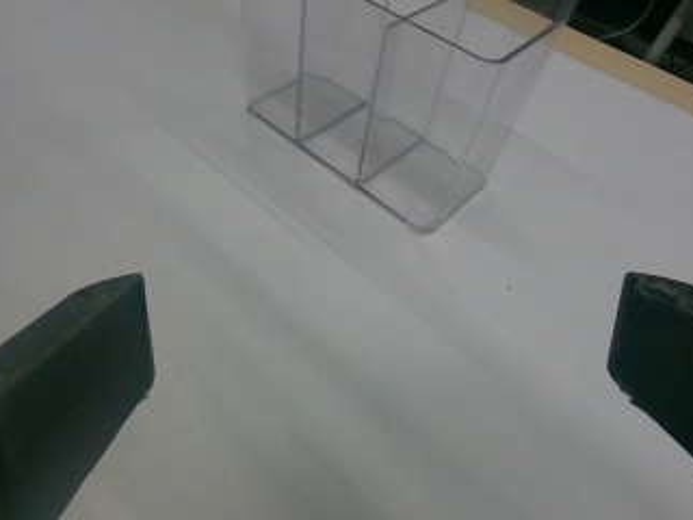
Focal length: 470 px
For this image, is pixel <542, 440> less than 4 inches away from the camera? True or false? false
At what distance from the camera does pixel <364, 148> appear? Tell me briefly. Pixel <364, 148> is at a depth of 8.3 inches.
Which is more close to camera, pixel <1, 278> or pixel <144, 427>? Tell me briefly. Looking at pixel <1, 278> and pixel <144, 427>, what sits nearer the lens is pixel <144, 427>.
